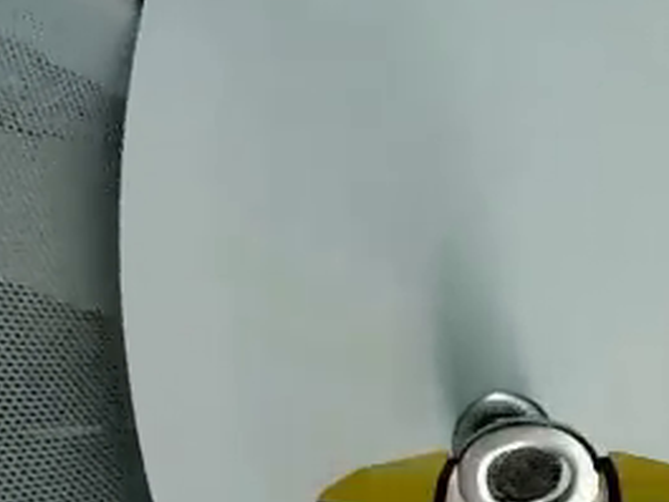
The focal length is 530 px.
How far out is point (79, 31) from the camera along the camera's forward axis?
0.798ft

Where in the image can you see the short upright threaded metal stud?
(498,417)

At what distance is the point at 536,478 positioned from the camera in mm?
104

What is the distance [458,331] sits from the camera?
198 millimetres

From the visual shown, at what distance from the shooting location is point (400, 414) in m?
0.196

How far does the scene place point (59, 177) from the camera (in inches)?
9.62

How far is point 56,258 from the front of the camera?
0.241 meters

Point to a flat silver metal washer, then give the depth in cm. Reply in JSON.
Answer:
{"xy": [526, 478], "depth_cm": 10.4}

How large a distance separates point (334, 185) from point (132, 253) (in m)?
0.099

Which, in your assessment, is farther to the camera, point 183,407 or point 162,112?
point 162,112

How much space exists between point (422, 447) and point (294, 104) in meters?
0.152

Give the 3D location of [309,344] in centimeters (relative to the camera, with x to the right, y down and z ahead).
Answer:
(-1.1, 3.6, 20.9)

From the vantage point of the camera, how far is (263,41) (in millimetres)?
243

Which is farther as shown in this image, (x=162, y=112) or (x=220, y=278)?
(x=162, y=112)

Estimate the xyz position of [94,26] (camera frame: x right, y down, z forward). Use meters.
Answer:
(-0.138, -0.113, 0.251)

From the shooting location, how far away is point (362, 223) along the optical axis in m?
0.214

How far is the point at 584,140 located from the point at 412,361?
116 mm

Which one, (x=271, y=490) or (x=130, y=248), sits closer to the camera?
(x=271, y=490)

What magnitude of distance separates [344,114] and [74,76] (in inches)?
5.89
